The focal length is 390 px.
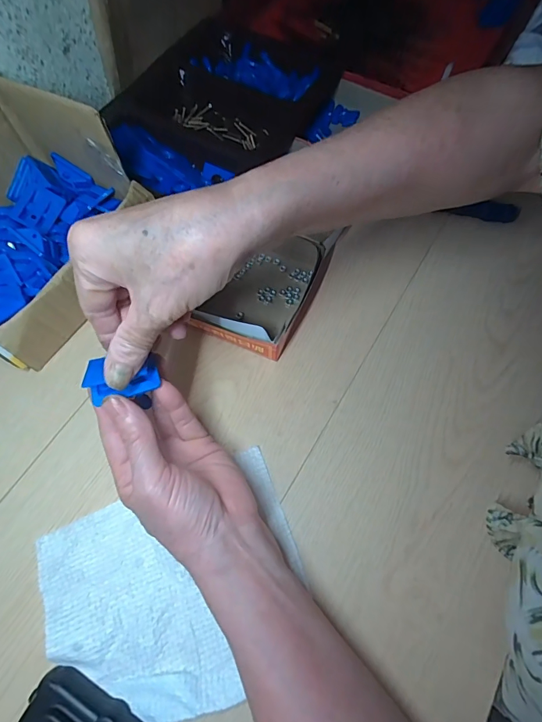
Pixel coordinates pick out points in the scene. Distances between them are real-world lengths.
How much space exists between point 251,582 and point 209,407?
14.9cm

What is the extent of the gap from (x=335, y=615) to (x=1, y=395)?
340 mm

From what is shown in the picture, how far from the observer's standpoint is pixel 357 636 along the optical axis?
0.944 feet

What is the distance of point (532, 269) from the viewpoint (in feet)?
1.363

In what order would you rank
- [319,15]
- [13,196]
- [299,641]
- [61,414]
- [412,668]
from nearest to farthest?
[299,641] < [412,668] < [61,414] < [13,196] < [319,15]

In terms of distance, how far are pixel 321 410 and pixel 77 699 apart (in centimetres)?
26.6

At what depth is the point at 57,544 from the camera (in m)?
0.309

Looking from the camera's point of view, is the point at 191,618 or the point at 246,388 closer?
the point at 191,618

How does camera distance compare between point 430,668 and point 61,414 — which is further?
point 61,414

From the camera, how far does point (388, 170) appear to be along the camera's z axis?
22.3 centimetres

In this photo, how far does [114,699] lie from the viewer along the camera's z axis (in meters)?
0.270

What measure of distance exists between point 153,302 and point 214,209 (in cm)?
6.0

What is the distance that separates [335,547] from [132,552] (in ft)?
0.522

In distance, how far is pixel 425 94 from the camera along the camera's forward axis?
0.226 m

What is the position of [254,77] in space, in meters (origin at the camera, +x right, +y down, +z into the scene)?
(-0.021, -0.362, 0.501)

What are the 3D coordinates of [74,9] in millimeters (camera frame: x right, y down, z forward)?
(-187, -334, 374)

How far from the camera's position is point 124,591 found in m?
0.297

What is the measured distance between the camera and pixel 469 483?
12.95 inches

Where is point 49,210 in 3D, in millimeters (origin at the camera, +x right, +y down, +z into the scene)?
(-222, -152, 396)

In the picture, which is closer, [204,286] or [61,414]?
[204,286]

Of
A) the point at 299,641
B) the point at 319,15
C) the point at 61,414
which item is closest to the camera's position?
the point at 299,641

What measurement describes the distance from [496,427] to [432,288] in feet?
0.493

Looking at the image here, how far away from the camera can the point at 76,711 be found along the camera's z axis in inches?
10.01
